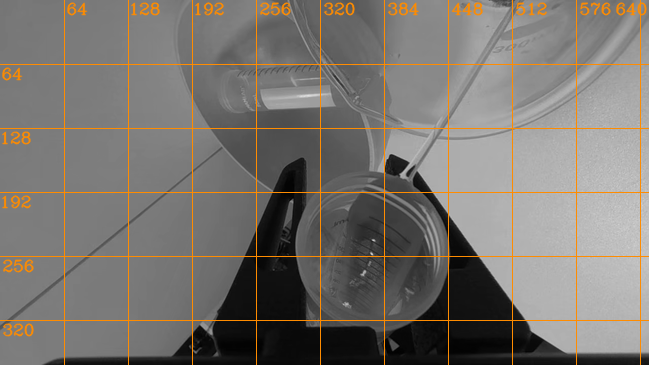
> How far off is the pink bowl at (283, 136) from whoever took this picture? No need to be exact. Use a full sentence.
The depth of the pink bowl at (283, 136) is 27 cm.
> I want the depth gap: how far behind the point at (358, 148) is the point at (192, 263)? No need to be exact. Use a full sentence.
The distance from the camera to the point at (192, 263) exceeds that to the point at (358, 148) by 26 cm.
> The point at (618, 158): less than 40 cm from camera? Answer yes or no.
yes
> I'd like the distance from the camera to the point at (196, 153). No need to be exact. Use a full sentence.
From the viewpoint of this photo, the point at (196, 153) is 38 cm away.
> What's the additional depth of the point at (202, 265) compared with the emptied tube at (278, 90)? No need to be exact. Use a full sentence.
Behind the emptied tube at (278, 90), at a greater camera distance, sits the point at (202, 265), by 32 cm.
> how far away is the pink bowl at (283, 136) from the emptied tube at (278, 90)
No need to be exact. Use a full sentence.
The straight-line distance between the emptied tube at (278, 90) and the pink bowl at (283, 136) is 6 cm.
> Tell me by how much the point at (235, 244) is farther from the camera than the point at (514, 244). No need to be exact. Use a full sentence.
The extra depth of the point at (235, 244) over the point at (514, 244) is 35 cm.
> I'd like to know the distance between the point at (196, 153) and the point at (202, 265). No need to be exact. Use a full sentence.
Measured in 3D, the distance from the point at (196, 153) to the point at (202, 265) is 24 cm.
